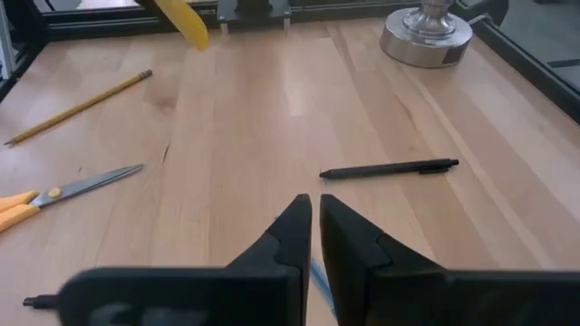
Note to self: check how much farther pixel (440, 62) is from the camera than pixel (510, 250). (in cm) Leave out the unit. -> 17.2
Which has the larger distance to the camera, pixel (418, 46) or pixel (562, 220)? -> pixel (418, 46)
Estimate the true distance between pixel (64, 44) and pixel (562, 220). (in cm) Leave out the unit. -> 68.6
Tell me how far into the scene pixel (536, 159) sits, measured from the camera. (in cm) Leave out the unit. -> 30.8
Which lies at a shorter distance from the camera: pixel (64, 44) or pixel (379, 306)? -> pixel (379, 306)
Measure the straight-line distance from pixel (379, 306) to pixel (536, 159). (in cm) Leave out the unit. -> 35.0
